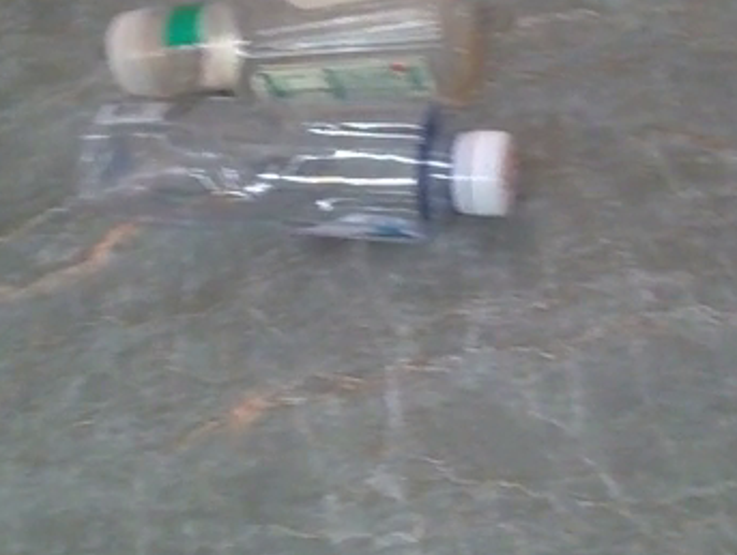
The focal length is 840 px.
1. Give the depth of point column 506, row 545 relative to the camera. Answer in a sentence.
Along the camera's viewing axis, point column 506, row 545 is 29.4 cm out.
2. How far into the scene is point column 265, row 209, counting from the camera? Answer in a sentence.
Point column 265, row 209 lies at roughly 34.0 cm from the camera.
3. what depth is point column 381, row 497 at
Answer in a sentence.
Seen from the camera, point column 381, row 497 lies at a depth of 31.3 cm.
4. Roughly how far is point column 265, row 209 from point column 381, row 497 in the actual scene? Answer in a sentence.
From point column 265, row 209 to point column 381, row 497 it is 12.0 cm.
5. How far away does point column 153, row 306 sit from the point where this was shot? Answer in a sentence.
In this image, the depth of point column 153, row 306 is roughly 37.5 cm.
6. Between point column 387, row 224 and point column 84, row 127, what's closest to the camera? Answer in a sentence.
Looking at point column 387, row 224 and point column 84, row 127, what sits nearer the lens is point column 387, row 224.
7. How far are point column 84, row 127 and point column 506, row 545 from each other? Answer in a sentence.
Between point column 84, row 127 and point column 506, row 545, the distance is 28.9 cm.
